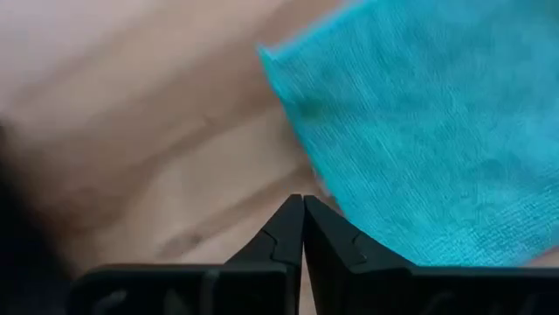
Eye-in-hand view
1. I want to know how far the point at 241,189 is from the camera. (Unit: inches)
Approximately 5.7 inches.
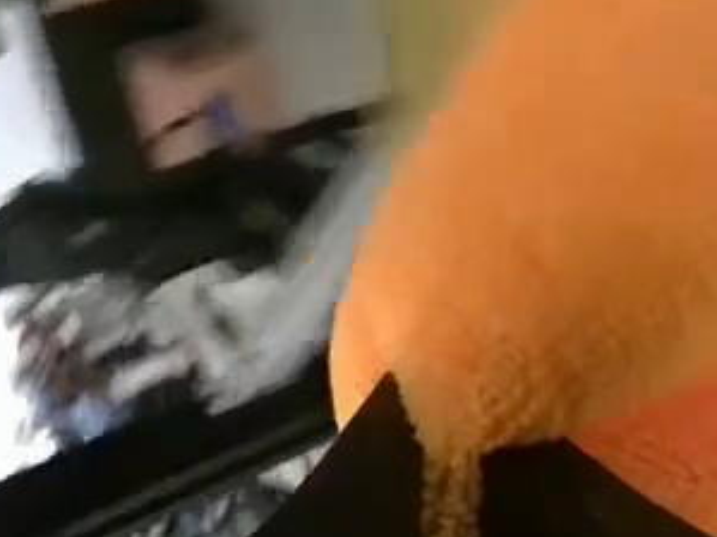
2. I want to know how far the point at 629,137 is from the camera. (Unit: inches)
Approximately 3.7 inches.
